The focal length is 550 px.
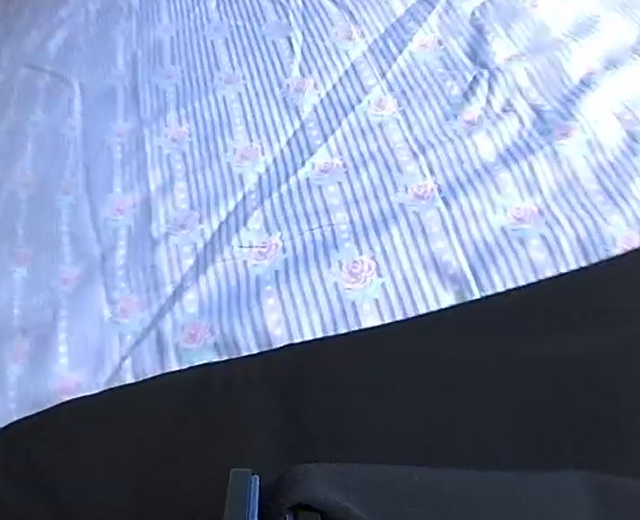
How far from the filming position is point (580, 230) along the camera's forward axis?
28.7cm

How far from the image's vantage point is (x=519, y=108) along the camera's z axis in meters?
0.342

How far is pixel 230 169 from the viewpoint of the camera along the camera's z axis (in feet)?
1.252

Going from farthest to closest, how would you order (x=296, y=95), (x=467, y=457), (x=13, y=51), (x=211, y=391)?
(x=13, y=51) → (x=296, y=95) → (x=211, y=391) → (x=467, y=457)

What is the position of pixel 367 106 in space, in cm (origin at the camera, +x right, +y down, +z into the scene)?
(3.4, -10.9, 37.8)

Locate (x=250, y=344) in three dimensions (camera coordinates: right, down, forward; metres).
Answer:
(-0.039, 0.048, 0.308)

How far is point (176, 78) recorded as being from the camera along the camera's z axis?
0.457 meters

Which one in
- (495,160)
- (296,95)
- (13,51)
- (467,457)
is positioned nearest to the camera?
(467,457)

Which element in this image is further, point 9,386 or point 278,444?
point 9,386

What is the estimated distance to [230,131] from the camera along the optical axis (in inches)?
15.83

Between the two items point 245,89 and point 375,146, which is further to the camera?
point 245,89

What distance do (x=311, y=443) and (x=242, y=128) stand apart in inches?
9.48

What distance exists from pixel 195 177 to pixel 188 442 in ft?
0.642

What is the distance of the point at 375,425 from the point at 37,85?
0.532 meters

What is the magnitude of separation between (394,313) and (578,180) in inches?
5.51

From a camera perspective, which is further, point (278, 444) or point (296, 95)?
point (296, 95)

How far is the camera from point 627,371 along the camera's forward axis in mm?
235

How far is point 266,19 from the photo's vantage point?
0.467 meters

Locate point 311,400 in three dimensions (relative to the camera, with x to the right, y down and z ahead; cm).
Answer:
(-0.4, 7.1, 27.0)

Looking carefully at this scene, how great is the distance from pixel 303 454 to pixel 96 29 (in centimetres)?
53.6

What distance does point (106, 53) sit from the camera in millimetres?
524

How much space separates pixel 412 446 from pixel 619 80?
28.7 cm

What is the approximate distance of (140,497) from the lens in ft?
0.867
